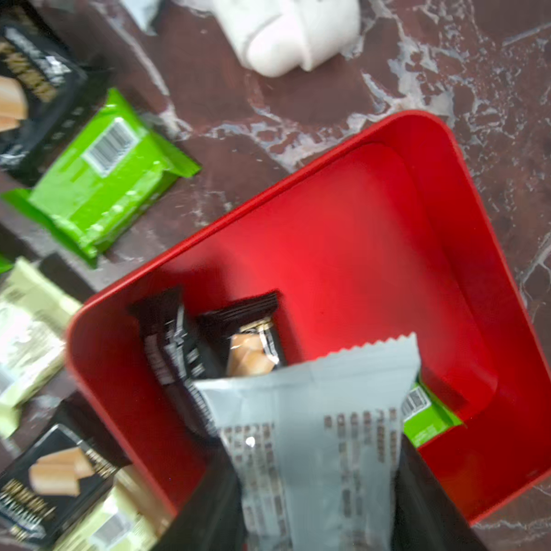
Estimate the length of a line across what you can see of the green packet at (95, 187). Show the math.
Physical span: about 7.2 cm
Endpoints: (50, 232), (152, 132)
Span in the image = sqrt((152 - 50)^2 + (232 - 132)^2) = 143 px
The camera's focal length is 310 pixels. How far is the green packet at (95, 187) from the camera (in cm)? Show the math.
Depth = focal length * physical span / span in the image = 310 * 7.2 / 143 = 15.6 cm
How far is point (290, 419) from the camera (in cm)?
7.4
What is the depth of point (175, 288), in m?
0.152
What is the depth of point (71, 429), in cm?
17.7
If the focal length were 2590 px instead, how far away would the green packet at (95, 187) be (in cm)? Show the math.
Depth = focal length * physical span / span in the image = 2590 * 7.2 / 143 = 130.4 cm
